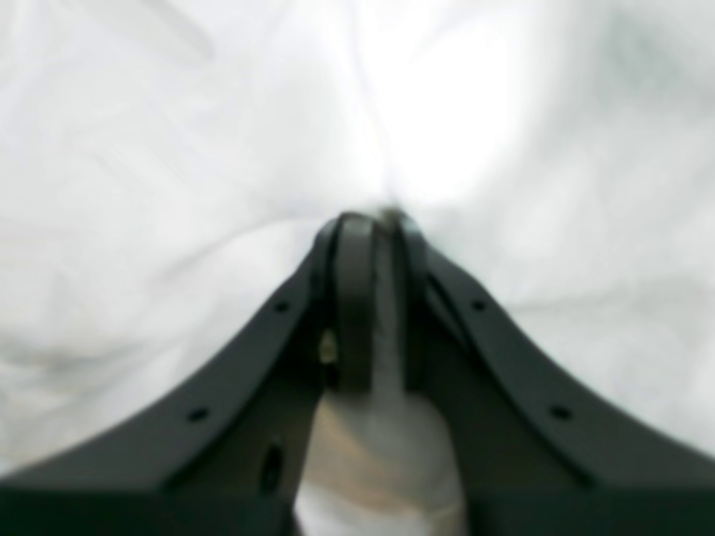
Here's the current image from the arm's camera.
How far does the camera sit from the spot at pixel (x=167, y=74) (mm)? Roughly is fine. 128
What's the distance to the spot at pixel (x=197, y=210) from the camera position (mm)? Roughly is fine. 128
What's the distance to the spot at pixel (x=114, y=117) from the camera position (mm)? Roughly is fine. 132
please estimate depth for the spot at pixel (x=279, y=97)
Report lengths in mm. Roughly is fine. 122
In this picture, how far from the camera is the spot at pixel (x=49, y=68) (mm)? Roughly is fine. 134
